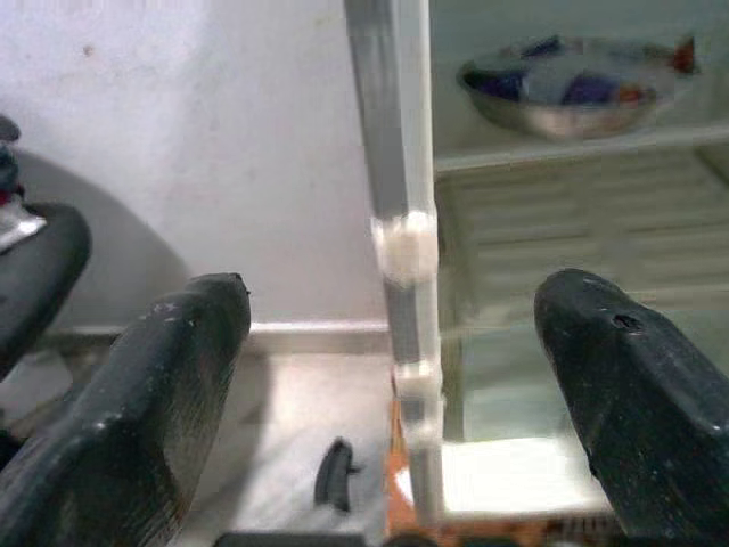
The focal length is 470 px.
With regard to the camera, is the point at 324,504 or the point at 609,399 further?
the point at 324,504

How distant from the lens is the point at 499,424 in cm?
57.0

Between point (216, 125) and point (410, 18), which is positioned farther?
point (216, 125)

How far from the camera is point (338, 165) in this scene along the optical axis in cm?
75.1

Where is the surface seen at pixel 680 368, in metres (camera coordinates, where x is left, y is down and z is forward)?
(-0.043, 0.013, 0.063)

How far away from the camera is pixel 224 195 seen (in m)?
0.810

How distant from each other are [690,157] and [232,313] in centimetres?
65.5

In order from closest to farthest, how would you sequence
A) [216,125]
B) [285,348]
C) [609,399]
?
[609,399] → [216,125] → [285,348]

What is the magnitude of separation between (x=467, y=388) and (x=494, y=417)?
77 millimetres

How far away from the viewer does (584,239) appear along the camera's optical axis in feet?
1.580

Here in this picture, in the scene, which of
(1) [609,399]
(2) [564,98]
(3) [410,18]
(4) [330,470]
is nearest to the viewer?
(1) [609,399]

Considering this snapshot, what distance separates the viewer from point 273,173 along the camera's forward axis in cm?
77.2

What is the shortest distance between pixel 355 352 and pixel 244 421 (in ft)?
0.889

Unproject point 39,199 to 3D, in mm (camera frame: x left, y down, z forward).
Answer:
(604, -140, 848)

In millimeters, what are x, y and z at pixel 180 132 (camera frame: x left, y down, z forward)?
(299, -229, 739)

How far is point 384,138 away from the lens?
21.8 centimetres

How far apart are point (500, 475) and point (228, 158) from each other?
619mm

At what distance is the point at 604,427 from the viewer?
3.01 inches

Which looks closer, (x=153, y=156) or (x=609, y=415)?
(x=609, y=415)

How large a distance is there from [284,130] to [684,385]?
2.365ft

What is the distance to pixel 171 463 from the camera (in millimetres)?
67

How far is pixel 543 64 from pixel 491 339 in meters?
0.248

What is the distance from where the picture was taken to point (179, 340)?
0.069m
